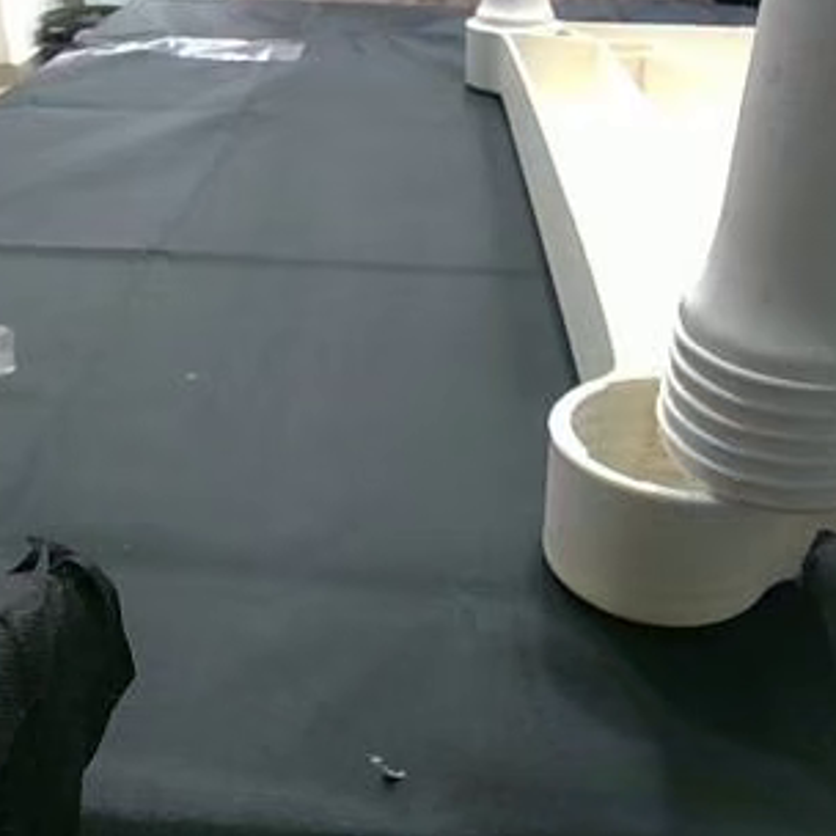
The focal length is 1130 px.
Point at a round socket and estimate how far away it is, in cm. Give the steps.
Location: (664, 540)
Edge pixels: (551, 437), (756, 597)
Size in pixels = sqrt((756 - 551)**2 + (597 - 437)**2) = 260 px
Physical size ~ 5.4 cm
Distance = focal length * physical size / size in pixels = 1130 * 5.4 / 260 = 23.5 cm
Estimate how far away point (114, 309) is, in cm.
38.4
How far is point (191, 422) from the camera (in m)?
0.318
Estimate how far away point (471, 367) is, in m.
0.350
